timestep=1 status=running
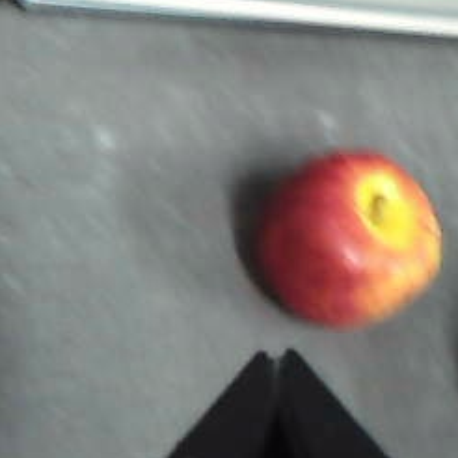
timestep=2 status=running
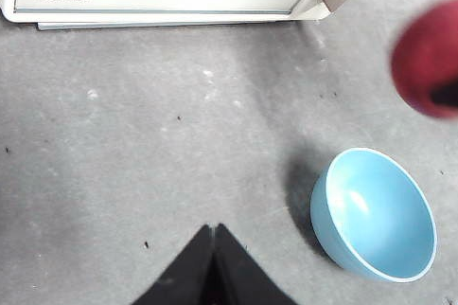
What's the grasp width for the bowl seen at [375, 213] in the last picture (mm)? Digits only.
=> 119
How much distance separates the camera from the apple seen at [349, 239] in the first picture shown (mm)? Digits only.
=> 337
